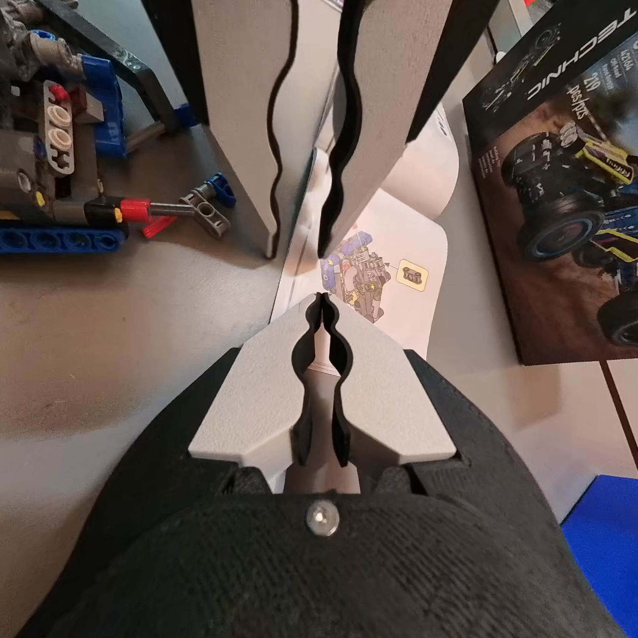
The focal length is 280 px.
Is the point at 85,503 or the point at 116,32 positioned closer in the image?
the point at 85,503

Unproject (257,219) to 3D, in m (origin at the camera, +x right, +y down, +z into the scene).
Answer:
(-0.026, -0.042, 0.119)

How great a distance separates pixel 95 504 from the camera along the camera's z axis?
2.18 inches

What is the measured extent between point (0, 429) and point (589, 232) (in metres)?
0.313

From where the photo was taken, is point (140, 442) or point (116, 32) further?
point (116, 32)

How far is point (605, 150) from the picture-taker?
0.179 meters

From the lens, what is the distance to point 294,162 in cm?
16.9

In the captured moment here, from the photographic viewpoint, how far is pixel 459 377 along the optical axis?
196 mm

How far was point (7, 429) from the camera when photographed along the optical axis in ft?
0.302

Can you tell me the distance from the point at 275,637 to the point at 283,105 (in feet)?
0.725

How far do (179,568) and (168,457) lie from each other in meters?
0.024

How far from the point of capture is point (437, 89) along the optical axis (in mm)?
92

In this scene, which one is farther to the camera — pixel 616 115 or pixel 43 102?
pixel 616 115

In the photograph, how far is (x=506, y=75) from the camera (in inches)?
9.22

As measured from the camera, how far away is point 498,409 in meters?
0.207

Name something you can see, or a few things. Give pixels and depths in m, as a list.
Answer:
- pale grey-beige tabletop (94, 348): 0.107 m

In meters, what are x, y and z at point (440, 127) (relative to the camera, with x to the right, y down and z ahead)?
(0.098, -0.154, 0.227)

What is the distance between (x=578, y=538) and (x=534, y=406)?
0.088 meters
